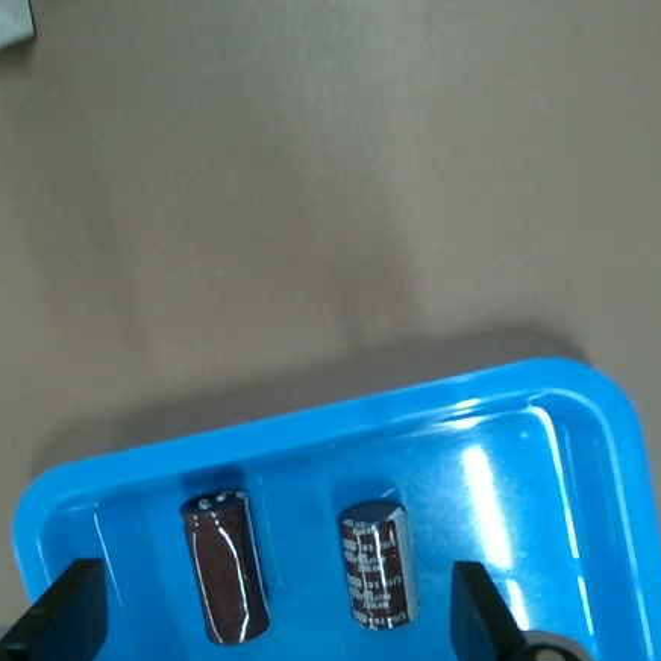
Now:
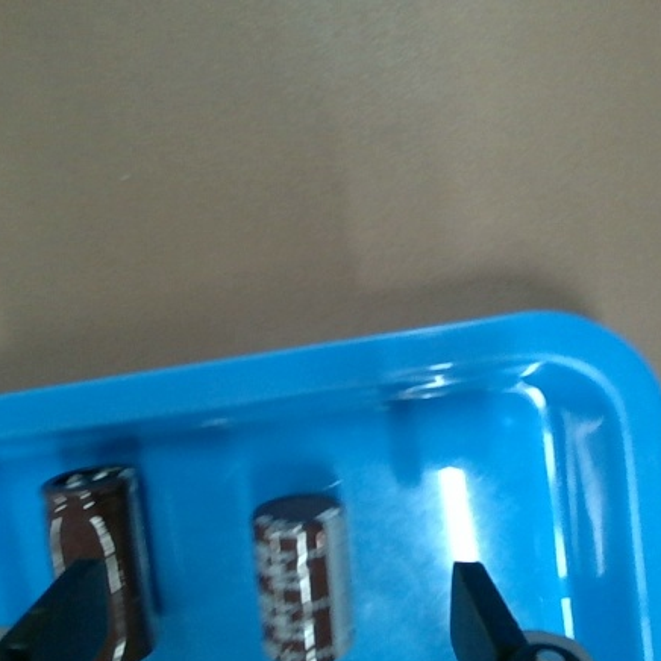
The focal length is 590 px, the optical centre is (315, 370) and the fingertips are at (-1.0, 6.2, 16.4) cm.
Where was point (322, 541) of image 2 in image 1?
[394, 535]
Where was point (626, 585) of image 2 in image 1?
[623, 561]
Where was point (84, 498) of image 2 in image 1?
[214, 515]
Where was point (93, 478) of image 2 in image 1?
[216, 500]
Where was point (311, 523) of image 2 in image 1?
[383, 522]
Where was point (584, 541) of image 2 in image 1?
[589, 524]
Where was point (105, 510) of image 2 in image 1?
[229, 523]
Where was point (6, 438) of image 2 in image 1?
[143, 480]
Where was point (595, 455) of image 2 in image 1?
[591, 459]
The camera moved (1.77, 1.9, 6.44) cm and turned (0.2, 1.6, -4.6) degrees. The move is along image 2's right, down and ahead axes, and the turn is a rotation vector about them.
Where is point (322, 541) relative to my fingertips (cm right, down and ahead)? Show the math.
Same point in image 1: (394, 535)
Lens distortion: small
With the camera's turn undone = (394, 535) rotated by (-0.2, -1.6, 4.6) degrees = (364, 542)
Shift in x = 364 - 322 = 42 px
Pixels from centre = 364 - 315 = 49 px
Depth = (focal length * move right - pixels from centre * move ahead) / shift = (590 * 1.77 - 49 * 6.44) / 42 = (1044.3 - 315.56) / 42 = 728.74 / 42 = 17.4 cm
Right of the camera = (x - centre x) * depth / focal length = (322 - 315) * 17.4 / 590 = 0.2 cm
Down from the camera = (y - centre y) * depth / focal length = (541 - 370) * 17.4 / 590 = 5.0 cm
Offset = (right, down, depth) - fingertips = (0.2, 5.0, 17.4) - (-1.0, 6.2, 16.4) = (1.2, -1.2, 1.0) cm
Would the fingertips close on that exact spot? maybe
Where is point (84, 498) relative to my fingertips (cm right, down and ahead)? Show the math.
Same point in image 1: (214, 515)
Lens distortion: small
With the camera's turn undone = (214, 515) rotated by (-0.2, -1.6, 4.6) degrees = (185, 509)
Shift in x = 185 - 84 = 101 px
Pixels from centre = 185 - 315 = -130 px
Depth = (focal length * move right - pixels from centre * move ahead) / shift = (590 * 1.77 - (-130) * 6.44) / 101 = (1044.3 - (-837.2)) / 101 = 1881.5 / 101 = 18.6 cm
Right of the camera = (x - centre x) * depth / focal length = (84 - 315) * 18.6 / 590 = -7.3 cm
Down from the camera = (y - centre y) * depth / focal length = (498 - 370) * 18.6 / 590 = 4.0 cm
Offset = (right, down, depth) - fingertips = (-7.3, 4.0, 18.6) - (-1.0, 6.2, 16.4) = (-6.3, -2.2, 2.2) cm
Would the fingertips close on that exact spot? no
